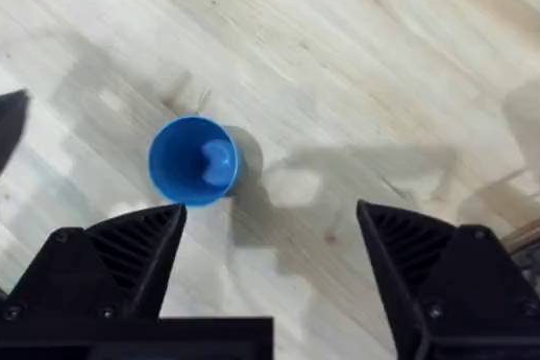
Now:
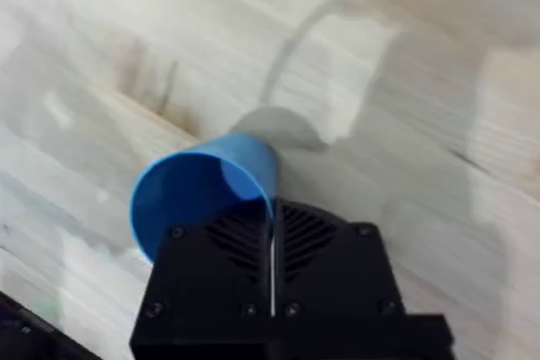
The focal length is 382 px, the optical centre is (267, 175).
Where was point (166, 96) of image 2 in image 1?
[197, 112]
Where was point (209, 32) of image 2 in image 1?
[240, 77]
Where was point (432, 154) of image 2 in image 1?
[371, 180]
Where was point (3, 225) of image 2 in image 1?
[6, 195]
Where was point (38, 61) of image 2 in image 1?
[101, 69]
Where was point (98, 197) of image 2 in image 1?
[114, 181]
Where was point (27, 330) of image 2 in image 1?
out of view
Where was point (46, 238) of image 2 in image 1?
[48, 212]
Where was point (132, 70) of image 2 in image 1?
[177, 90]
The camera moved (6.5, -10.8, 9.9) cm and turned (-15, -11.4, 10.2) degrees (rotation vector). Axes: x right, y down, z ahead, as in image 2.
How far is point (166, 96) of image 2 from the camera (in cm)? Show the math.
In image 1: (197, 112)
Lens distortion: small
Corrected for the turn = (197, 112) rotated by (15, 11.4, -10.2) degrees = (252, 13)
Disparity in x = 252 - 166 = 86 px
Pixels from centre = 252 - 267 = -15 px
Depth = (focal length * move right - pixels from centre * move ahead) / disparity = (382 * 6.5 - (-15) * 9.9) / 86 = (2483 - (-148.5)) / 86 = 2631.5 / 86 = 30.6 cm
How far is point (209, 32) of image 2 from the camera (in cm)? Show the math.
In image 1: (240, 77)
Lens distortion: small
Corrected for the turn = (240, 77) rotated by (15, 11.4, -10.2) degrees = (289, -40)
Disparity in x = 289 - 209 = 80 px
Pixels from centre = 289 - 267 = 22 px
Depth = (focal length * move right - pixels from centre * move ahead) / disparity = (382 * 6.5 - 22 * 9.9) / 80 = (2483 - 217.8) / 80 = 2265.2 / 80 = 28.3 cm
